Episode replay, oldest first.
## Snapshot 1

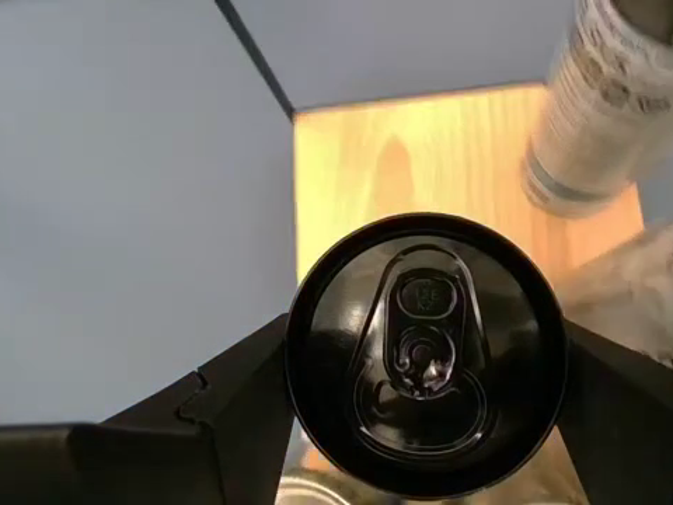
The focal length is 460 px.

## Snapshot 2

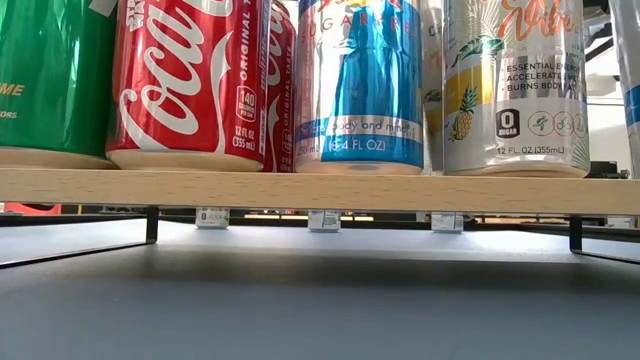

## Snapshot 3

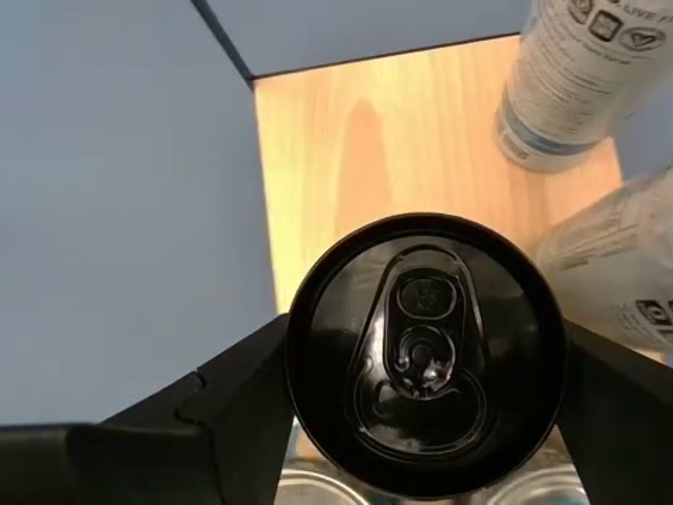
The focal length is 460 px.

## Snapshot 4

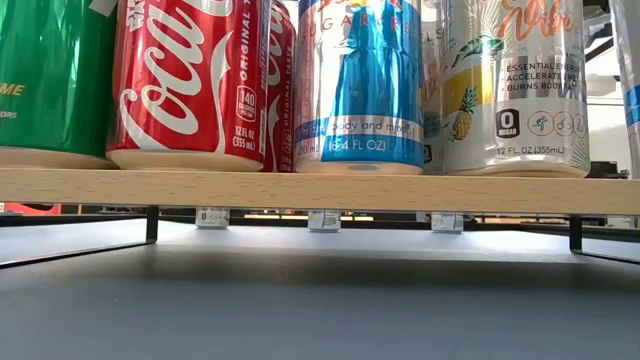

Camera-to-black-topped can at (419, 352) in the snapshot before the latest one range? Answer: 0.092 metres.
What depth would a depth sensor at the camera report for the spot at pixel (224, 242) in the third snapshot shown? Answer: 0.317 metres.
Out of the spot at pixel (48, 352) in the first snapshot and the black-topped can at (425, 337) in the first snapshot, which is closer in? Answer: The black-topped can at (425, 337) in the first snapshot.
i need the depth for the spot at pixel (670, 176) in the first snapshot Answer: 0.274 metres.
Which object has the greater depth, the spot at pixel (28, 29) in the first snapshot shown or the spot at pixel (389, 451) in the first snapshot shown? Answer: The spot at pixel (28, 29) in the first snapshot shown.
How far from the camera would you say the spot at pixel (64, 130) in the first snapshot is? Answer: 0.388 metres.
